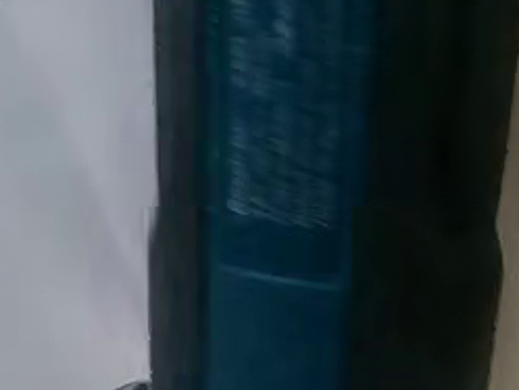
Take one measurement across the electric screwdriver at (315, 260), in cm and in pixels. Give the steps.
Actual span: about 3.4 cm
Edge pixels: (151, 260), (501, 260)
Span in the image = 501 - 151 = 350 px
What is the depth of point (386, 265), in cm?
7.1
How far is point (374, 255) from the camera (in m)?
0.070
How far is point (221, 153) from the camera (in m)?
0.068
